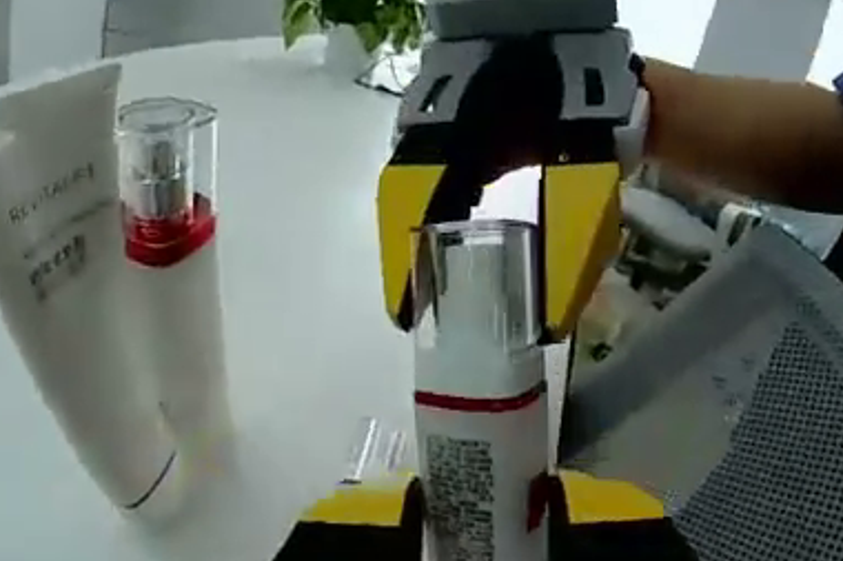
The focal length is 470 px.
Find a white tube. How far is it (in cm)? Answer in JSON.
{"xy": [482, 400], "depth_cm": 9.7}
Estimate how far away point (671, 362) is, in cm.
26.9
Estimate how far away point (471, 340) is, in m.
0.098
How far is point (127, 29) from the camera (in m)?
2.333
